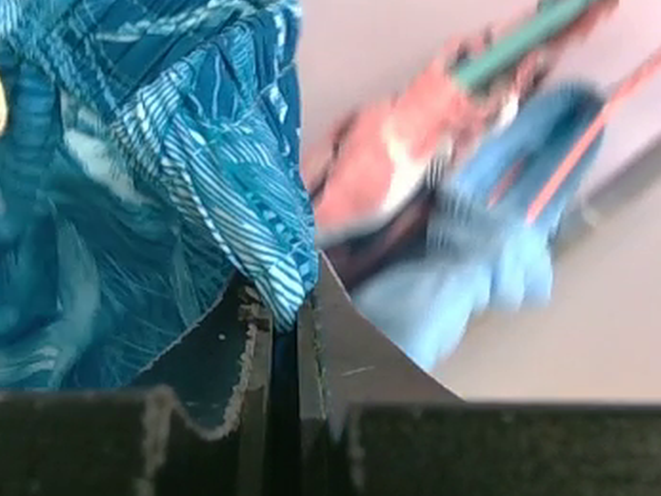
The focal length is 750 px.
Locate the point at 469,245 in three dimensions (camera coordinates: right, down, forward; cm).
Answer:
(6.3, -0.2, 34.6)

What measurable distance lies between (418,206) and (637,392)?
1.351 feet

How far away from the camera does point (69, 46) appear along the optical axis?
157 millimetres

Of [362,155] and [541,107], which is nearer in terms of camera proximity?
[362,155]

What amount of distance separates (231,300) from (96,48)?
0.074 m

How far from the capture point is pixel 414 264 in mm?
358

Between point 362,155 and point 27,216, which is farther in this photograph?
point 362,155

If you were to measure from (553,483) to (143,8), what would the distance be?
14.0cm

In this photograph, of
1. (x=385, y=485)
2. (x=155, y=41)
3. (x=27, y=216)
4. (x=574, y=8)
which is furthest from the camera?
(x=574, y=8)

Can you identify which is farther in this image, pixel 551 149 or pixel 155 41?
pixel 551 149

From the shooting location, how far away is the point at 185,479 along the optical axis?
44 mm

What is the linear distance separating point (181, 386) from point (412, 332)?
24.2 cm

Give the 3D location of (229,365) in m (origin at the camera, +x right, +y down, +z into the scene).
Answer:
(-0.012, 0.014, 0.089)

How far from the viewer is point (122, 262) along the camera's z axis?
0.180m

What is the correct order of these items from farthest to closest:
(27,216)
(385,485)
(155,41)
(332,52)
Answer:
(332,52) > (27,216) > (155,41) > (385,485)

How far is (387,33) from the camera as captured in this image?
2.343ft

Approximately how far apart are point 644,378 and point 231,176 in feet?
2.104

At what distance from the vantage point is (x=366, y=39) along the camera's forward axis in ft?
2.388

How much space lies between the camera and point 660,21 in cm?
55.7

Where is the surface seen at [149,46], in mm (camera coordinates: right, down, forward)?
(-37, -41, 148)

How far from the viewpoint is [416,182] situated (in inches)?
13.79

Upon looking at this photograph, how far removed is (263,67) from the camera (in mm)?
132

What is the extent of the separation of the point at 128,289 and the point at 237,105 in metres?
0.074
